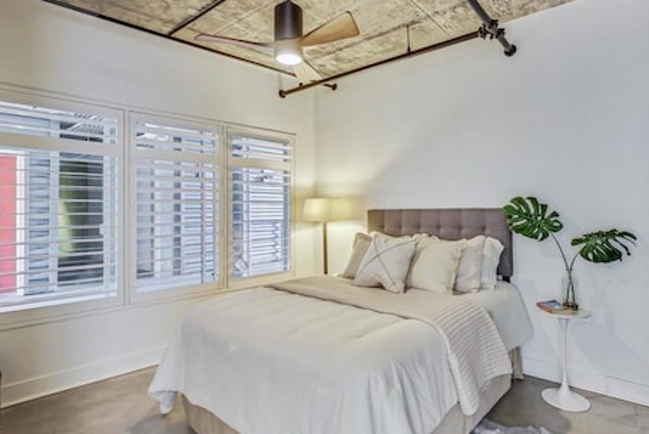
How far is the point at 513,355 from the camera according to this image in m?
3.00

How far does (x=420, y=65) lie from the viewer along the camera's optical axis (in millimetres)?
3917

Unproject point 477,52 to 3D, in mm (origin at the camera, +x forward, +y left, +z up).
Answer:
(3500, -1409, 1494)

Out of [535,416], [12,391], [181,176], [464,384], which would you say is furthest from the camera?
[181,176]

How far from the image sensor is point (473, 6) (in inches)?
104

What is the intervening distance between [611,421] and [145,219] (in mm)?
3961

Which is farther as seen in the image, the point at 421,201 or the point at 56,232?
the point at 421,201

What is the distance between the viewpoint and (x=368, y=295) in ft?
8.79

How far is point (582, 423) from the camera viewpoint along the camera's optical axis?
2.36m

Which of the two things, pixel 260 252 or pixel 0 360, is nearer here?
pixel 0 360

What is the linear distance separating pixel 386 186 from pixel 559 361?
2.31m

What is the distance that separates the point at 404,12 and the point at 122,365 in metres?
3.90

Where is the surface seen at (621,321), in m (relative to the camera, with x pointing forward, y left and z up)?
(2.70, -2.21, -0.78)

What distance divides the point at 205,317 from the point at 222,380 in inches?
16.6

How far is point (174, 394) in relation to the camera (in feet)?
8.71

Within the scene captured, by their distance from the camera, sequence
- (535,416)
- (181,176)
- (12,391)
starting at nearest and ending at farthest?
1. (535,416)
2. (12,391)
3. (181,176)

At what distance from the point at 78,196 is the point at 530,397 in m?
3.88

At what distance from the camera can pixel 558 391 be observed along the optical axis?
9.14ft

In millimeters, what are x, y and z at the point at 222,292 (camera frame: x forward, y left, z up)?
(4095, 1056, -810)

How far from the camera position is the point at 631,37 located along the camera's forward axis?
8.88 ft

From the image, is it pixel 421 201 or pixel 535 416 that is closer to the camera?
pixel 535 416

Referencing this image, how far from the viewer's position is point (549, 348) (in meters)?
3.03

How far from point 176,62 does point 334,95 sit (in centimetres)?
180
